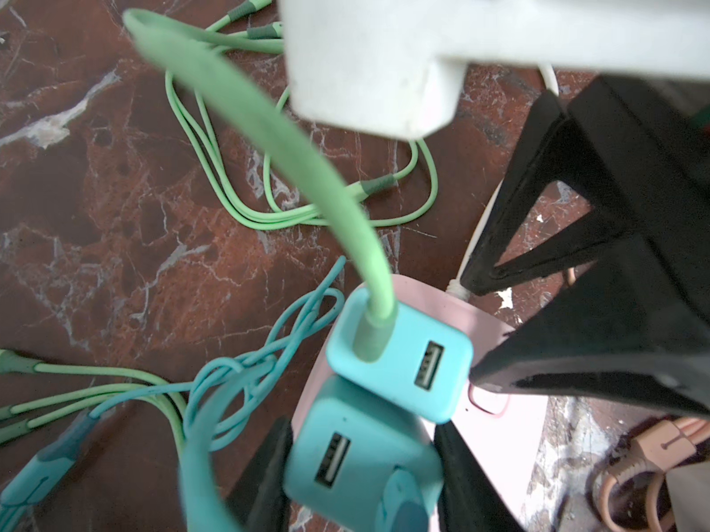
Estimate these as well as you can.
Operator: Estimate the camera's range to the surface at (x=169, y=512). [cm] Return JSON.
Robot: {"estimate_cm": 14.6}
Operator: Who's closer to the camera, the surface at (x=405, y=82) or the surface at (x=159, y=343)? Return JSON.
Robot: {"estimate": "surface at (x=405, y=82)"}
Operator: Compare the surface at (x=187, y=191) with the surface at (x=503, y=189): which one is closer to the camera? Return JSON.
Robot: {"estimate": "surface at (x=503, y=189)"}
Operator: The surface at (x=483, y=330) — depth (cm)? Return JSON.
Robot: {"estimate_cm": 13.1}
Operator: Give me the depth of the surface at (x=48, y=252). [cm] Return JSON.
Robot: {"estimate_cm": 17.7}
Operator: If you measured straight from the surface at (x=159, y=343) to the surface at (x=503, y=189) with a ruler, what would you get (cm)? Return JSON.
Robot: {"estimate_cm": 18.0}
